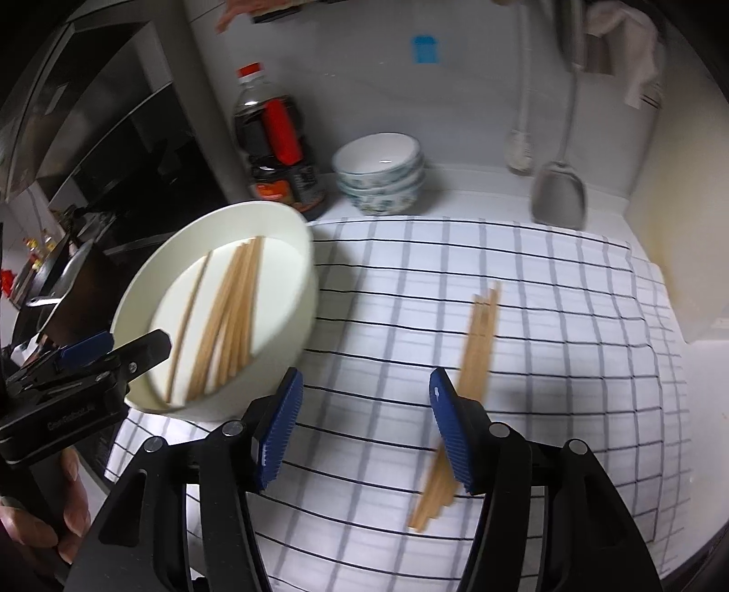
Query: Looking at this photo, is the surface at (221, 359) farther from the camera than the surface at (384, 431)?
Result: yes
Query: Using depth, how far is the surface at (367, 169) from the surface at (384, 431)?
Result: About 12.4in.
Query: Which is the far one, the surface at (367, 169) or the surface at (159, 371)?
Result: The farther one is the surface at (367, 169).
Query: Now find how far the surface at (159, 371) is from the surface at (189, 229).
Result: My estimate is 8.2in.
